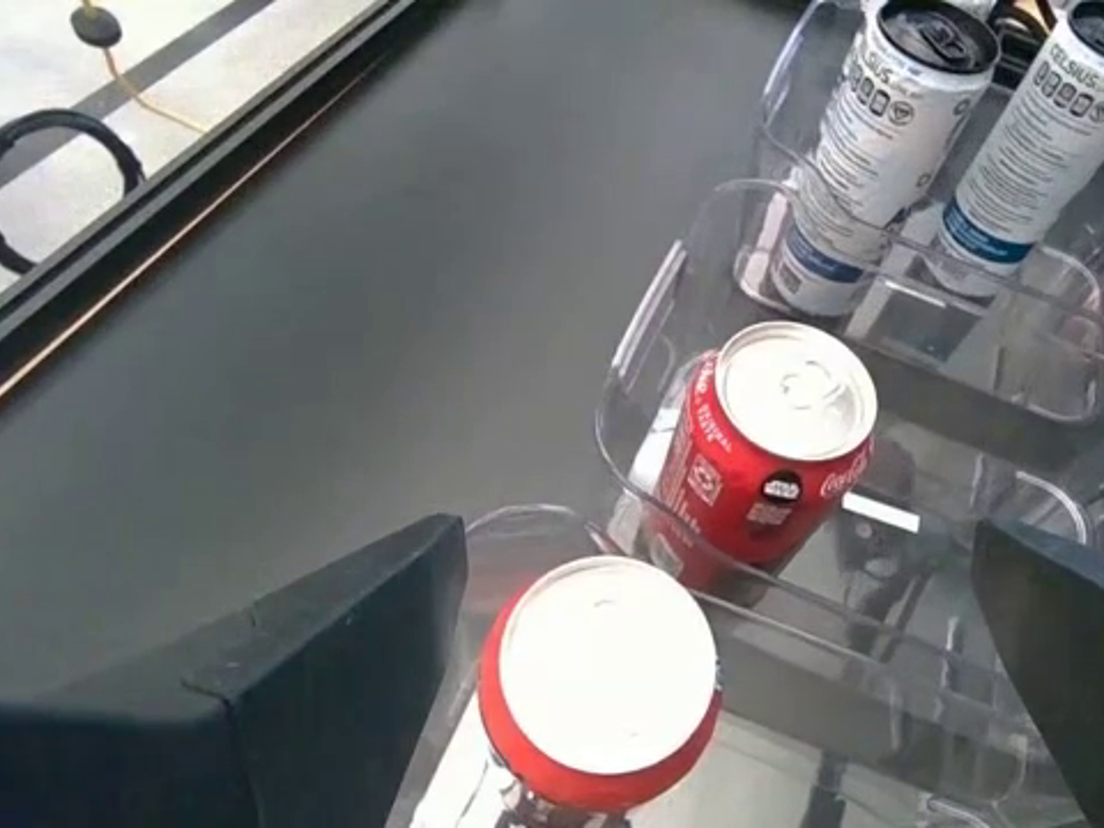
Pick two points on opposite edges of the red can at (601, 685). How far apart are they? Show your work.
True size: about 6.0 cm
Endpoints: (479, 685), (718, 685)
Size in the image = 718 - 479 = 239 px
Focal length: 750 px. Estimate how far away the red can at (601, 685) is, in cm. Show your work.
Distance from the camera = focal length * true size / size in the image = 750 * 6.0 / 239 = 18.8 cm
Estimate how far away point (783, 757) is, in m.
0.302
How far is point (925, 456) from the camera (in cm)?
39.3
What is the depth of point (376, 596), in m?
0.077
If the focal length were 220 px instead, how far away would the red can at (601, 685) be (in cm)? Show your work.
Distance from the camera = focal length * true size / size in the image = 220 * 6.0 / 239 = 5.5 cm
